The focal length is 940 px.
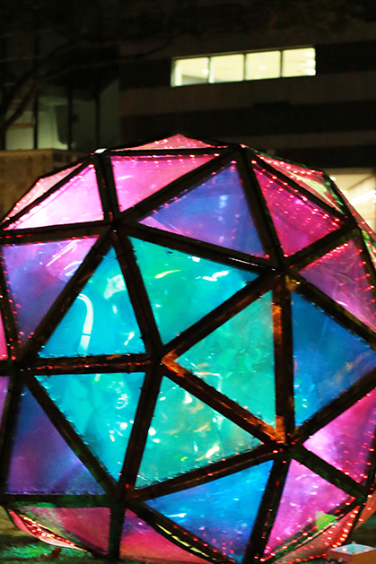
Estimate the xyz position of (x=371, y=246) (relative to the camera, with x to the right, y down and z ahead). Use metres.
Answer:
(1.12, -0.22, 5.72)

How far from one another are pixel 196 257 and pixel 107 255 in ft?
1.53

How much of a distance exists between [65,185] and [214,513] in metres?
2.07

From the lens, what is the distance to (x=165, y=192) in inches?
199

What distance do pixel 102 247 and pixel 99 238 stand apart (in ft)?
0.25

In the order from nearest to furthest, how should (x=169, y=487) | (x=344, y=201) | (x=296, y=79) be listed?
(x=169, y=487) < (x=344, y=201) < (x=296, y=79)

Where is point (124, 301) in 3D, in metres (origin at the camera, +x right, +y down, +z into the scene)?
(-0.33, 0.10, 4.81)

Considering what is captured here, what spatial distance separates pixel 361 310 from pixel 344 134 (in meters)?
21.6

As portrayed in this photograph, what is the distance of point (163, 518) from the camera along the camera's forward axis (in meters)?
4.78

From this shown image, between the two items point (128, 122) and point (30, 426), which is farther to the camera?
point (128, 122)

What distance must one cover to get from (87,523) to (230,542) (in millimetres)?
775

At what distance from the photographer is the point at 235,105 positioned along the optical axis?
2735 centimetres

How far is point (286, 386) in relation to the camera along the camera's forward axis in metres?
4.71

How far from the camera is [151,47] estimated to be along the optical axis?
2736cm

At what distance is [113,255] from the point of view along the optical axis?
4.87 meters

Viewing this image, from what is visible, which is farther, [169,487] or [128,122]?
[128,122]

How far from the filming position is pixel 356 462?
16.5 feet

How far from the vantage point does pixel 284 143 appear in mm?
26764

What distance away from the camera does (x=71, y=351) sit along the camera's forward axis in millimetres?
4882

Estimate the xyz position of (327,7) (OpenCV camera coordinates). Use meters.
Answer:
(2.46, -4.86, 16.74)

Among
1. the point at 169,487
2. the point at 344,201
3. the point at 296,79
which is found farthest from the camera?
the point at 296,79

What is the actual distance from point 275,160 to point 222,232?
0.88 m
